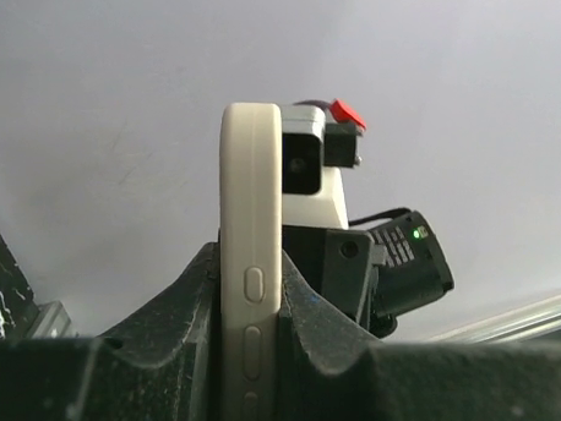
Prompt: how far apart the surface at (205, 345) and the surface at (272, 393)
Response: approximately 0.021 m

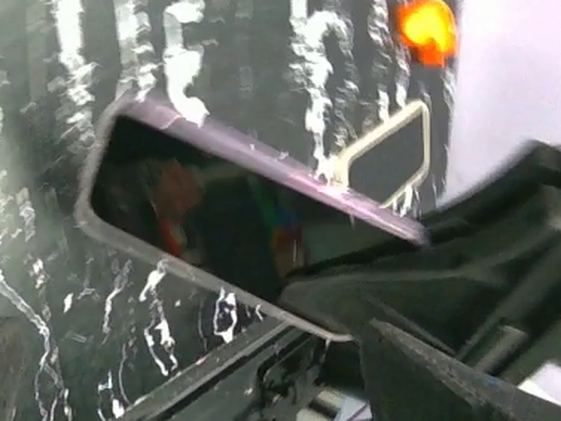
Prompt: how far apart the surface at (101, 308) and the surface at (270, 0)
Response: approximately 0.226 m

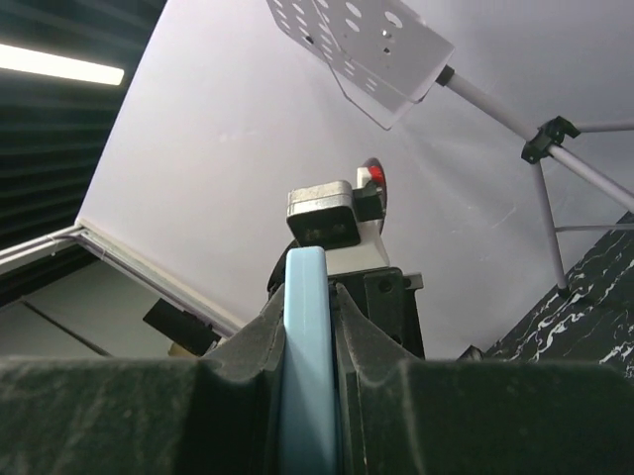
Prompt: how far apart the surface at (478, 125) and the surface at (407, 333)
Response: approximately 0.626 m

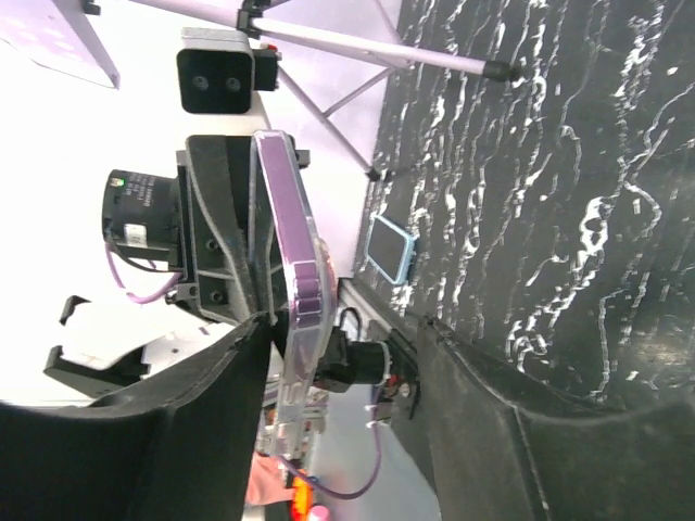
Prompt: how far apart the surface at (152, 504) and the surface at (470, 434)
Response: approximately 0.058 m

